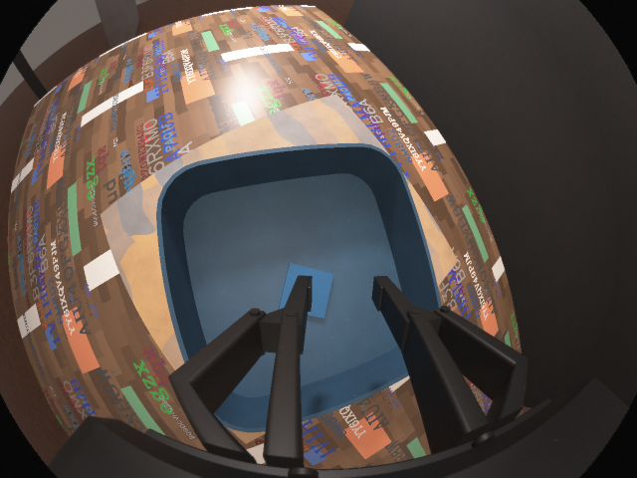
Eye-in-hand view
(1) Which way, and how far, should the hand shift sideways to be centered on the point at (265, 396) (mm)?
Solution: left 72 mm
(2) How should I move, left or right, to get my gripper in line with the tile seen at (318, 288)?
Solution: left
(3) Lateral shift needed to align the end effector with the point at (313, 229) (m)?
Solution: left 0.023 m
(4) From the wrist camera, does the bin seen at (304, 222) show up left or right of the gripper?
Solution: left
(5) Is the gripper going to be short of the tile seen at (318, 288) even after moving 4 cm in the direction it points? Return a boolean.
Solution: true
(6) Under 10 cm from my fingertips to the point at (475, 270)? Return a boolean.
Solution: false
